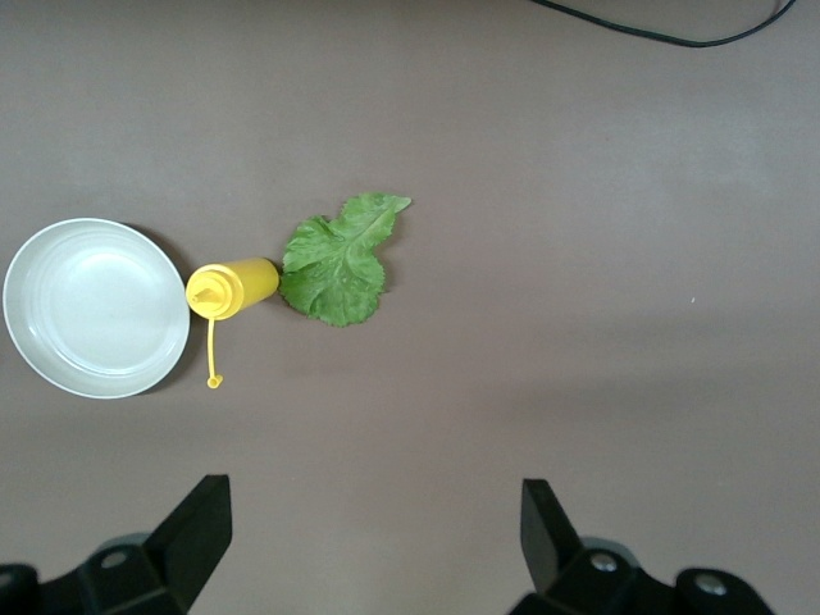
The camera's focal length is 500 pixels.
**Question:** Find the displacement vector from the gripper fingertips to the green lettuce leaf, in inches, with components along the camera axes, x right, y down, z forward.
**Answer:** (-3.1, -4.1, 14.6)

**Question:** State the position of the yellow squeeze bottle relative to the fingertips of the gripper as x, y, z values in inches, with the camera axes being x right, y down, z forward.
**Answer:** (-5.7, -3.0, 9.4)

